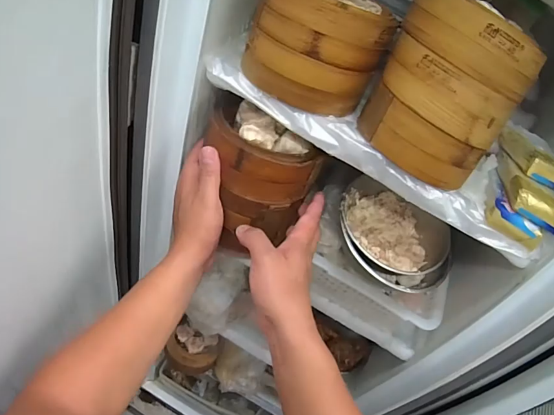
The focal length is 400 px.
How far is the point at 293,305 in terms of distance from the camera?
0.376 m

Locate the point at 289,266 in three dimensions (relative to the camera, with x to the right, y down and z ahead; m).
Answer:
(0.013, 0.057, 0.386)

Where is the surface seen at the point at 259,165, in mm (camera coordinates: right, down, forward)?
(-18, -44, 422)

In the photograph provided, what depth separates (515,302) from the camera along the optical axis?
398mm

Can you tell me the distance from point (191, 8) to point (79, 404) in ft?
1.334

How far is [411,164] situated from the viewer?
387 millimetres

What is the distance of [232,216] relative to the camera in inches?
19.20

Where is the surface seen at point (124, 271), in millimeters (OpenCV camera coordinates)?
(-255, 105, 628)

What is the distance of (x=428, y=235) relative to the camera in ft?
1.721

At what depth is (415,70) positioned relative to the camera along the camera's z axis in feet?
1.123

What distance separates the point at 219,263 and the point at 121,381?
33.0 centimetres

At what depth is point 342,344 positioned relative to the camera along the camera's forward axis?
2.410 ft

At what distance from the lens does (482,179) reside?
1.404 ft

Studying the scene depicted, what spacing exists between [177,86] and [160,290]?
0.227m

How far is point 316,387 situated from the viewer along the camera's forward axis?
0.362 m
